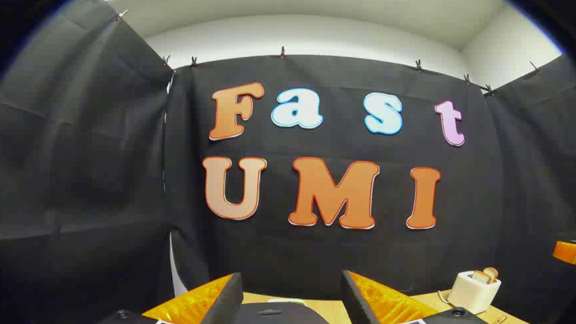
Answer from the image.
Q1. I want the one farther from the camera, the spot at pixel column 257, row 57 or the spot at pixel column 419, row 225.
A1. Of the spot at pixel column 257, row 57 and the spot at pixel column 419, row 225, the one with the larger depth is the spot at pixel column 257, row 57.

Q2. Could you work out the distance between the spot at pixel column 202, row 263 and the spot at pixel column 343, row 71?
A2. A straight line from the spot at pixel column 202, row 263 to the spot at pixel column 343, row 71 would be 53.6 in long.

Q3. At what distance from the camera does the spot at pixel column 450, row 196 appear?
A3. The spot at pixel column 450, row 196 appears at a camera distance of 30.1 in.

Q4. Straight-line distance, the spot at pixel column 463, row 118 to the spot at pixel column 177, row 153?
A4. The spot at pixel column 463, row 118 and the spot at pixel column 177, row 153 are 60.6 in apart.

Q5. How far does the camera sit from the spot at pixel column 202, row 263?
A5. The estimated depth of the spot at pixel column 202, row 263 from the camera is 37.0 in.

